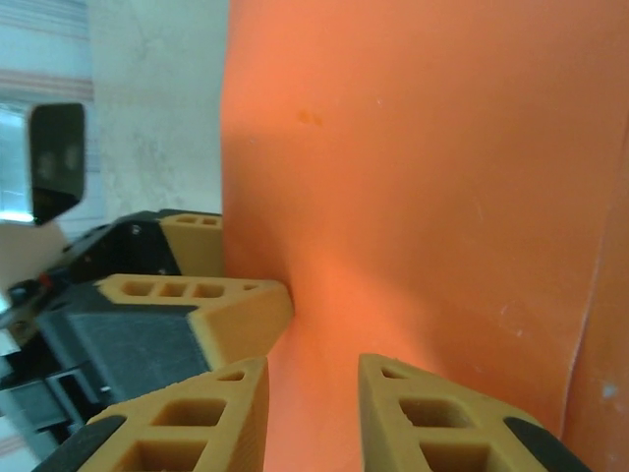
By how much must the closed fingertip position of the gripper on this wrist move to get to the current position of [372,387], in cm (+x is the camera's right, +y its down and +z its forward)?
(1.1, -0.4, -1.9)

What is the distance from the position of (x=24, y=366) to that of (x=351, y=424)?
0.11 m

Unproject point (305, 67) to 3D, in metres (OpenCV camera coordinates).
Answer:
(-0.002, -0.053, 0.124)

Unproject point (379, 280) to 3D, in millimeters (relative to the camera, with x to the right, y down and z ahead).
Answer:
(19, 13, 111)

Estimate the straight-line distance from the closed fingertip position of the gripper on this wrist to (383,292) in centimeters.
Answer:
3.1

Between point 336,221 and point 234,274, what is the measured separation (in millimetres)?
73

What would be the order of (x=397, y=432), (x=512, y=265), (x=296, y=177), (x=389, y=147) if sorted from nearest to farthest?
(x=397, y=432), (x=512, y=265), (x=389, y=147), (x=296, y=177)

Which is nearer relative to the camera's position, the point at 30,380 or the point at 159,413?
the point at 159,413

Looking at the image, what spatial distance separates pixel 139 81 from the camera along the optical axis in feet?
1.35

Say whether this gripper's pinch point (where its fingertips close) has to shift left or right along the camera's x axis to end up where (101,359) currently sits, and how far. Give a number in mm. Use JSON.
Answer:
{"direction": "left", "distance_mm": 66}

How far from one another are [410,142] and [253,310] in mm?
74

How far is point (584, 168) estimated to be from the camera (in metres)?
0.07

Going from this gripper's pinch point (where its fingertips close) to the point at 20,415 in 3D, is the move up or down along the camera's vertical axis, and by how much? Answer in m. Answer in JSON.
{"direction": "down", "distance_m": 0.026}

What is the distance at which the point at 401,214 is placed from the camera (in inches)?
4.07

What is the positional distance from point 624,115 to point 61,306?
151mm

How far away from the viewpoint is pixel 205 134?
31.7cm

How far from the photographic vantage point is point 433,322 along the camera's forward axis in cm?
9.9

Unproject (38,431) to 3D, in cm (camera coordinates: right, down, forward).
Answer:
(-9.2, 6.7, 13.0)

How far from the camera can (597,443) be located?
0.245 feet

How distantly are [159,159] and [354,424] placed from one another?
1.140 ft

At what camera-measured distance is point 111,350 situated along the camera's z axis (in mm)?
118

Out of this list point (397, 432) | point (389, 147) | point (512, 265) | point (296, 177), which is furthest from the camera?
point (296, 177)

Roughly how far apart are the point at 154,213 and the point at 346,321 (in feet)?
0.43

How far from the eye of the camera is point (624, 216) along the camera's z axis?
2.69 inches

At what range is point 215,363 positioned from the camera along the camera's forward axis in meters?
0.12

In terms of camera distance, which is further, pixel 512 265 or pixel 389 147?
pixel 389 147

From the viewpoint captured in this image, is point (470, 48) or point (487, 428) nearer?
point (487, 428)
